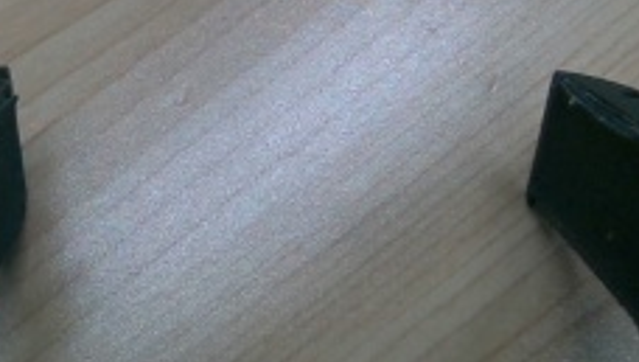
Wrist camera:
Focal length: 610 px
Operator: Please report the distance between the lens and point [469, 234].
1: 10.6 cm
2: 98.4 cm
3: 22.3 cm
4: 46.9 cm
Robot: 1
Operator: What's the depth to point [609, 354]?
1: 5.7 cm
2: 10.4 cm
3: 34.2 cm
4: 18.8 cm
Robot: 2
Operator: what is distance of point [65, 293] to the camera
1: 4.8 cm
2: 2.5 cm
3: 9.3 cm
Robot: 3
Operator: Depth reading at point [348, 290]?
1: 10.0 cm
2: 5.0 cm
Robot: 1
